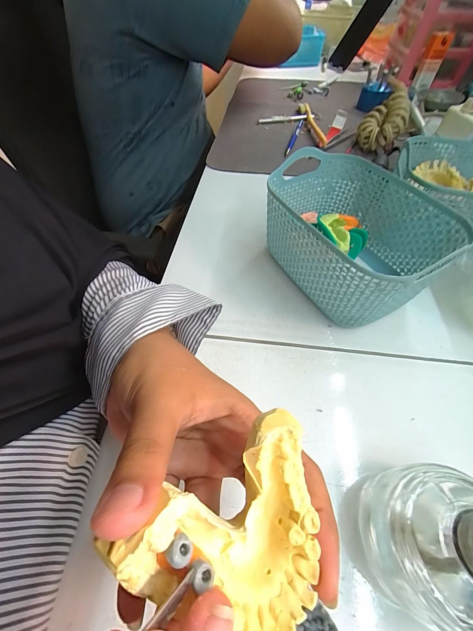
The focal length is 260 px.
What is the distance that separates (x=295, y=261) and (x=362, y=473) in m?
0.181

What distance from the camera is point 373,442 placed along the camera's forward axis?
19.6 centimetres

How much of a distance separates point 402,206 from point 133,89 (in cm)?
50.5

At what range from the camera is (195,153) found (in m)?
0.599

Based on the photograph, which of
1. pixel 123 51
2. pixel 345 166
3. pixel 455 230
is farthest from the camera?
pixel 123 51

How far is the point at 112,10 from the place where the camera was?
1.388 feet

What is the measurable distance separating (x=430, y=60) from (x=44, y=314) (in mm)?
862

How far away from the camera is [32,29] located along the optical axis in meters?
0.502

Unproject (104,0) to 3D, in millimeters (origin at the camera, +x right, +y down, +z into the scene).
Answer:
(-211, -502, 419)

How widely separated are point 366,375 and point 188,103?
0.600 meters

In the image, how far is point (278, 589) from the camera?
3.41 inches

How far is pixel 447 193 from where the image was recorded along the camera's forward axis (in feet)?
0.787

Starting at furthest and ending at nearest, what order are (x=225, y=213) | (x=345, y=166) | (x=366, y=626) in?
(x=225, y=213) > (x=345, y=166) > (x=366, y=626)

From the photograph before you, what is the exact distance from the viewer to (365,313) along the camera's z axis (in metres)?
0.220

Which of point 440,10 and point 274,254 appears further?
point 440,10

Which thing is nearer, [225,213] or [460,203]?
[460,203]

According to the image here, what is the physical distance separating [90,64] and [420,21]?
0.657 m

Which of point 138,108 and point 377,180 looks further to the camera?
point 138,108

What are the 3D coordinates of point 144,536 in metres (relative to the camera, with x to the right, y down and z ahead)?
(-0.025, 0.060, 0.071)

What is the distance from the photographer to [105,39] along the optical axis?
0.436m

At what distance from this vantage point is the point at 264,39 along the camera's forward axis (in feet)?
1.590

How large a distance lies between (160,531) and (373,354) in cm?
22.3

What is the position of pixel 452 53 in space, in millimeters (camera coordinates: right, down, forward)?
(453, -547, 549)
